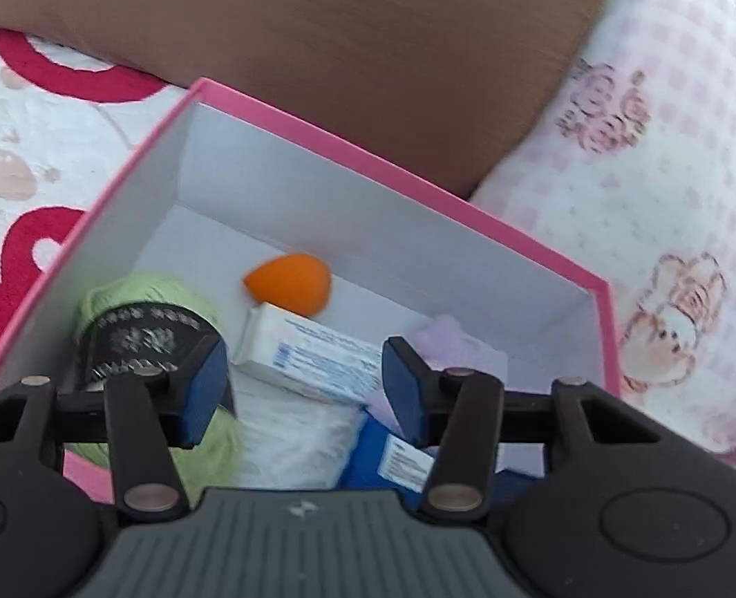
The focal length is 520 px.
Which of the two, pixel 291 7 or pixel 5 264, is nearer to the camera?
pixel 5 264

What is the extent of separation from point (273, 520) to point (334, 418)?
8.45 inches

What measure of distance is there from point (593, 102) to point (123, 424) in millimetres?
387

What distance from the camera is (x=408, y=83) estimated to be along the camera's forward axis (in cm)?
35.6

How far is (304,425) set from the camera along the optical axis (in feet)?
0.864

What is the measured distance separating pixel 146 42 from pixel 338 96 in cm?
16.2

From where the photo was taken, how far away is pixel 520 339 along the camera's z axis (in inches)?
14.71

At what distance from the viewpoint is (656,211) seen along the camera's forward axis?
14.05 inches

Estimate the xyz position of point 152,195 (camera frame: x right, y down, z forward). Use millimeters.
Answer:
(-117, -55, 261)

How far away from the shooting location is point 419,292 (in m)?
0.352

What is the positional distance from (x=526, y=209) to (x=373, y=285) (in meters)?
0.126

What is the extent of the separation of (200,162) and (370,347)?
0.503 ft

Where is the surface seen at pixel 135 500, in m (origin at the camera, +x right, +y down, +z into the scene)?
(-0.030, 0.028, 0.061)

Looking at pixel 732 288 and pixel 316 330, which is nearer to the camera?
pixel 316 330

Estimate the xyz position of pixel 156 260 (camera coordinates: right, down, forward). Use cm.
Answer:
(-13.0, -2.2, 30.0)

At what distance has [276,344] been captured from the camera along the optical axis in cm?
28.5

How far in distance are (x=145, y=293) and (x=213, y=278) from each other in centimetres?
10.2

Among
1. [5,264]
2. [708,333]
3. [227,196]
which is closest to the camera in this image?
[5,264]

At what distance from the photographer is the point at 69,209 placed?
292mm

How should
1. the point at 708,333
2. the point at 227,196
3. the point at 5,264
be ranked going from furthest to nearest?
the point at 708,333
the point at 227,196
the point at 5,264

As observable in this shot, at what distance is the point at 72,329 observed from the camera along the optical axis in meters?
0.211

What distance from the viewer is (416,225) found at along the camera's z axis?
0.306m

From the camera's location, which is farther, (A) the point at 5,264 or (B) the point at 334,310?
(B) the point at 334,310
